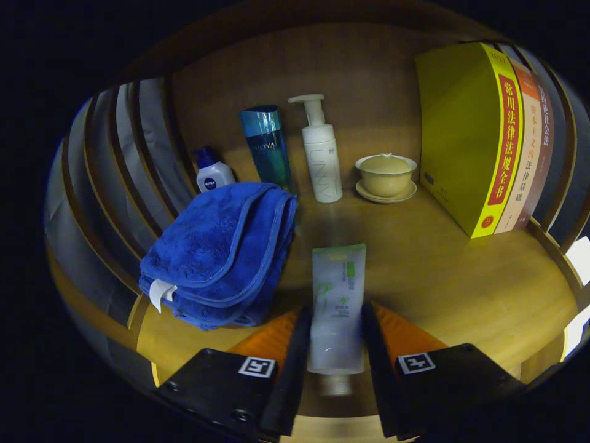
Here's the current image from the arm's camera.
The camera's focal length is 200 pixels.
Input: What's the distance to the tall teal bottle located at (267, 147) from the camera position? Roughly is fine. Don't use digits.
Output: twenty-seven centimetres
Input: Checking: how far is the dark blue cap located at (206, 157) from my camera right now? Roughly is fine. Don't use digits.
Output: thirty centimetres
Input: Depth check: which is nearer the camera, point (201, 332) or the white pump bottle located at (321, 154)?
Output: point (201, 332)
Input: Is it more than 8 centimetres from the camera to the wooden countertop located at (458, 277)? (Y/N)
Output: Y
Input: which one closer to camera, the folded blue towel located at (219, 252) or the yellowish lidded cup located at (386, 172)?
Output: the folded blue towel
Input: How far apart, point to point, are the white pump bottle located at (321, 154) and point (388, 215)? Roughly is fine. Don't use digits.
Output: fourteen centimetres
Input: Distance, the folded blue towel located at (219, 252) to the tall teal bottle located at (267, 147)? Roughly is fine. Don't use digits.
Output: eighteen centimetres
